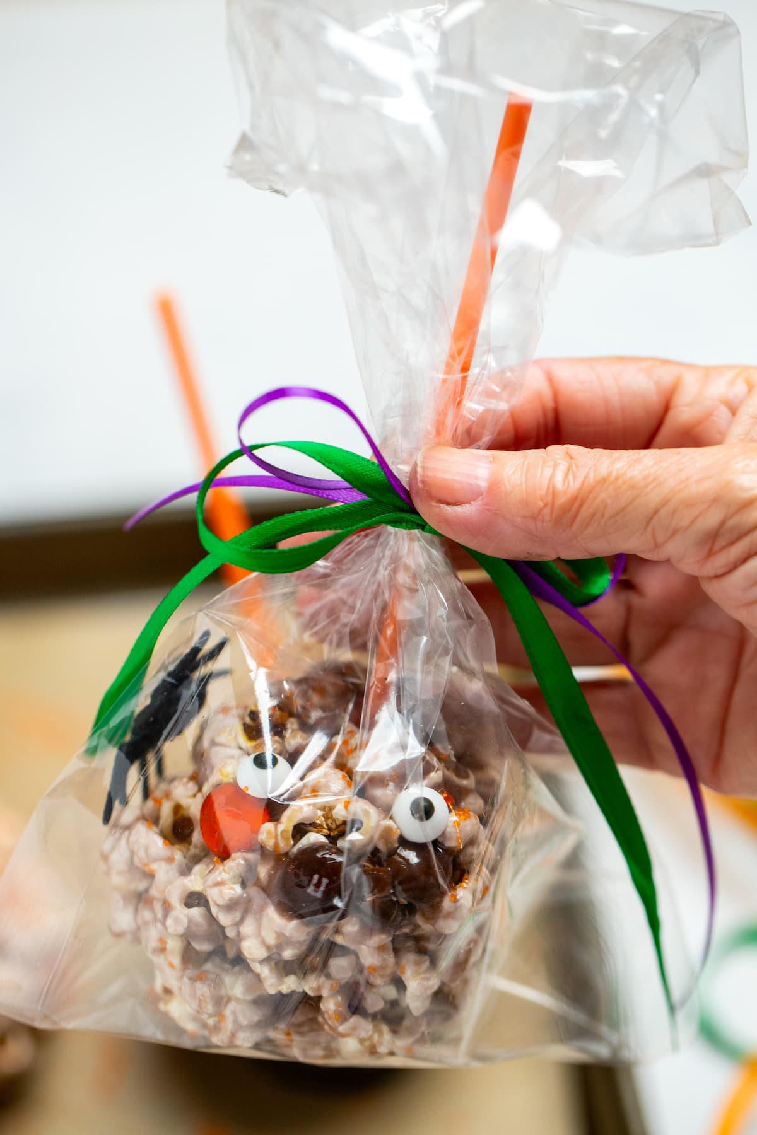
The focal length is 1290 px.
Tell me the width of the red candy at (231, 820) in the real world. Use a full sentence.
The width across the red candy at (231, 820) works out to 1.3 centimeters.
What would you say the width of the brown candy at (311, 882) is? Use a full sentence.
The brown candy at (311, 882) is roughly 1.3 centimeters across.
How long is the black plastic spider please? Use a full sentence.
Taking its longest dimension, the black plastic spider measures about 4.1 centimeters.
Figure out whether the brown candy at (311, 882) or the purple ribbon at (519, 567) is nearer the camera. Use a full sentence.
Between the purple ribbon at (519, 567) and the brown candy at (311, 882), the one closer to the camera is the brown candy.
